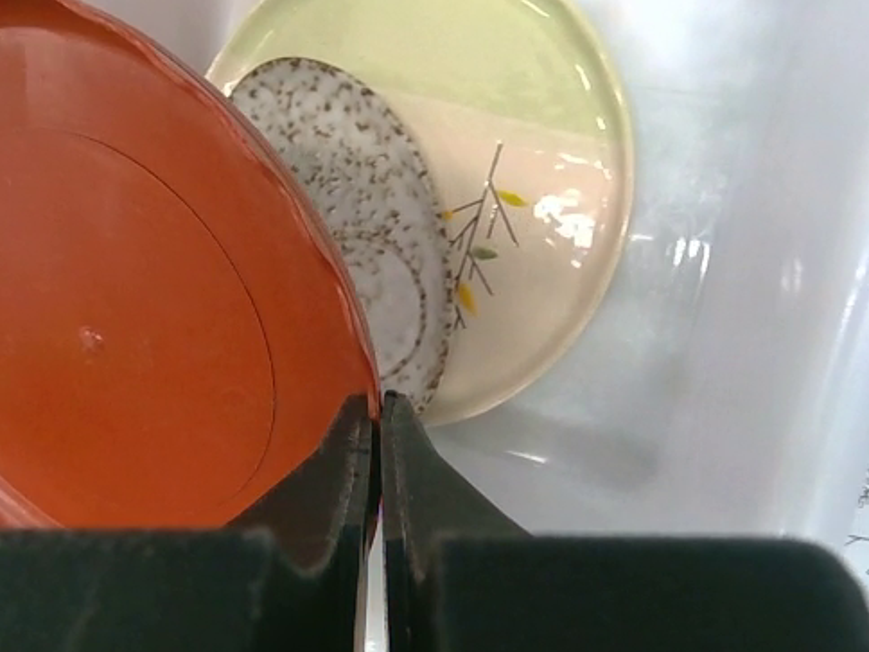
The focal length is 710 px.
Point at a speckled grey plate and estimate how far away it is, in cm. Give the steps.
Position in the image: (345, 146)
Edges: (289, 58), (446, 355)
Apparent size = √((446 − 289)² + (355 − 58)²) = 336 px
Physical size ≈ 15.1 cm
Distance = focal length × physical size ÷ apparent size = 710 × 15.1 ÷ 336 = 31.9 cm
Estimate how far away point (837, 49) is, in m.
0.252
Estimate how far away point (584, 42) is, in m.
0.277
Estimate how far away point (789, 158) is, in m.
0.260
